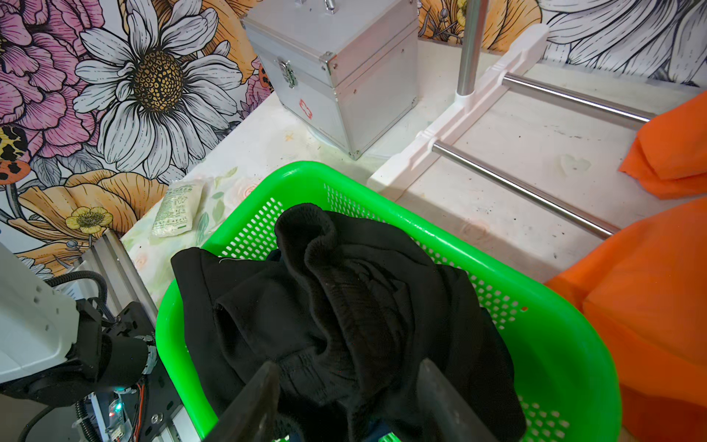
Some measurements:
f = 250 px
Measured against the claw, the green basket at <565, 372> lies right.
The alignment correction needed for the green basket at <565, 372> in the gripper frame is 163 mm right and 83 mm down.
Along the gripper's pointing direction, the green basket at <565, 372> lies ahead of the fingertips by 60 mm.
